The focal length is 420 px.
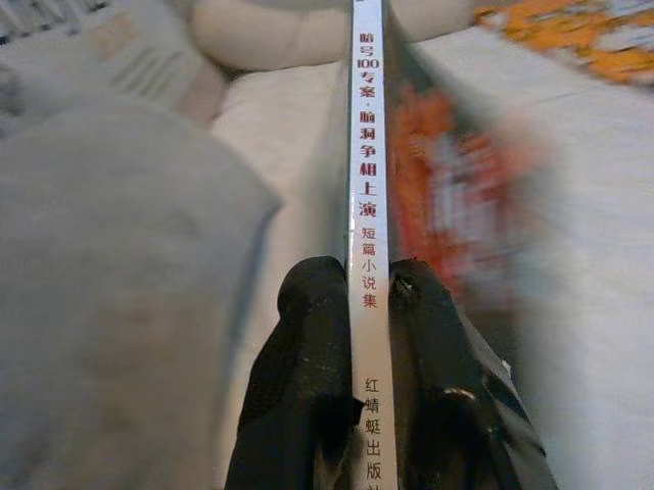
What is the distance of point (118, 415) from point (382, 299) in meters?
0.212

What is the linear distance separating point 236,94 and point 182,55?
5.40 inches

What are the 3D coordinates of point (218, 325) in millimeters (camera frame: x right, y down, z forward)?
(-85, 60, 319)

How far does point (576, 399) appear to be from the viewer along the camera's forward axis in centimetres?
30.6

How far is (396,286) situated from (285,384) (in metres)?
0.034

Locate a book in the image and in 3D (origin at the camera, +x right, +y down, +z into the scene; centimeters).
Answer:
(368, 205), at (0.9, -1.0, 9.8)

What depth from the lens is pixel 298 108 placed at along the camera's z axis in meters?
0.826

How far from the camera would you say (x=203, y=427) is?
284 millimetres

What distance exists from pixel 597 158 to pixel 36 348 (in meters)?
0.608

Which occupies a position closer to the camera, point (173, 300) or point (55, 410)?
point (55, 410)

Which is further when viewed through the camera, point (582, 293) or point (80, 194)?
point (582, 293)

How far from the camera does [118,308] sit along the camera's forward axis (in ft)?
0.835

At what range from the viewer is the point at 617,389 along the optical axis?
306 millimetres

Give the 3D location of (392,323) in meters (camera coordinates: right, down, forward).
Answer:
(0.013, 0.016, 0.084)

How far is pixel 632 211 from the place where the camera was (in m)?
0.442

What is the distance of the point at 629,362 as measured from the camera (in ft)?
1.044

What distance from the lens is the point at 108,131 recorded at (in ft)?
1.175

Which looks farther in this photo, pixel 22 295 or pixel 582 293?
pixel 582 293
